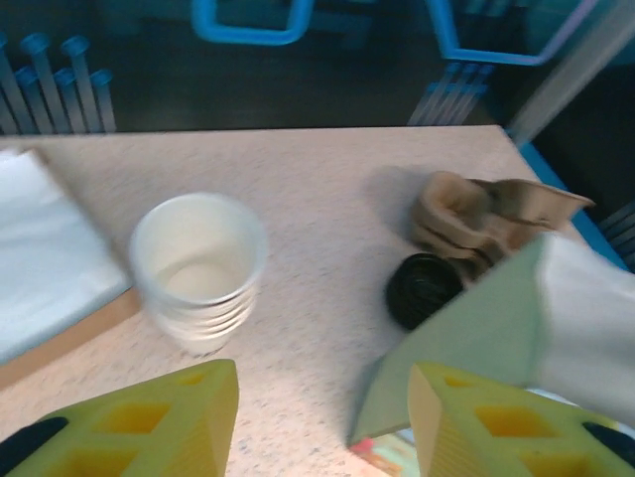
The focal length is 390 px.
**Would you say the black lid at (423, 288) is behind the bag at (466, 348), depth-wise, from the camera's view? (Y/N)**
Y

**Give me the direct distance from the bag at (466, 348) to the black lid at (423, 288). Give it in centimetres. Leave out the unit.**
22.0

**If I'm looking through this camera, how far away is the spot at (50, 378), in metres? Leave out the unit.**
0.352

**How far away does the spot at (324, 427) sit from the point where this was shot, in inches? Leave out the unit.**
15.5

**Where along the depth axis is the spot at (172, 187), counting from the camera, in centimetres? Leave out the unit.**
50.3

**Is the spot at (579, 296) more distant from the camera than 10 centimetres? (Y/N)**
Y

